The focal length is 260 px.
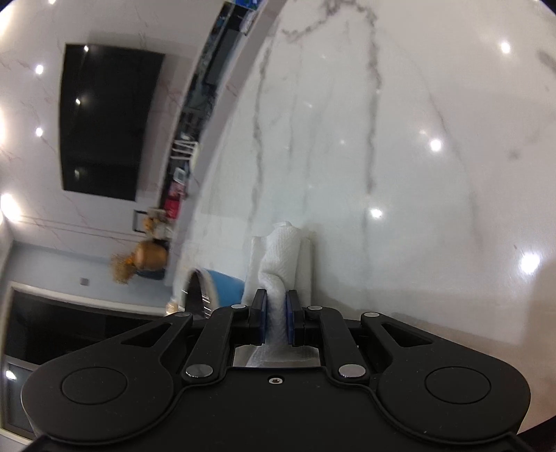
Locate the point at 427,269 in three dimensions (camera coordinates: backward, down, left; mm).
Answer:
(-98, 15, -65)

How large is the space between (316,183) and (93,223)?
8.643 feet

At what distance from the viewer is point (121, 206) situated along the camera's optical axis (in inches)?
80.27

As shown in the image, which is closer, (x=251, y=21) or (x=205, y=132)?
(x=251, y=21)

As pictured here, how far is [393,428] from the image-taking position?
0.036 m

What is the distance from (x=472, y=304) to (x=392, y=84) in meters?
0.124

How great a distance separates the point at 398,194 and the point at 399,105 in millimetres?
52

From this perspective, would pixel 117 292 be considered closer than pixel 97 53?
No

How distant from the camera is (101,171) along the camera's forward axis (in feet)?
5.333

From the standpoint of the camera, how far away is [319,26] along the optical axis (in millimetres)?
209

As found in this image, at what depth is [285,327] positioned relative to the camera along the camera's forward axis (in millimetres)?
119

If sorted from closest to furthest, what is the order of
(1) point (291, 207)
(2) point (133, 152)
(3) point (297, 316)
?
(3) point (297, 316), (1) point (291, 207), (2) point (133, 152)

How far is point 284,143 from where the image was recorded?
0.791 feet

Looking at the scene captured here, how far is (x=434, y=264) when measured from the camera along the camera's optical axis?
0.312 feet

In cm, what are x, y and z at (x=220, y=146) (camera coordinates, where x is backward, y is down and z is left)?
(-51.4, -18.4, 12.0)

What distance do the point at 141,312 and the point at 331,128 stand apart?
2.901 meters

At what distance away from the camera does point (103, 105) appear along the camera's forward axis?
125.9 centimetres

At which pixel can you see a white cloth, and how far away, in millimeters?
(281, 257), 142 millimeters
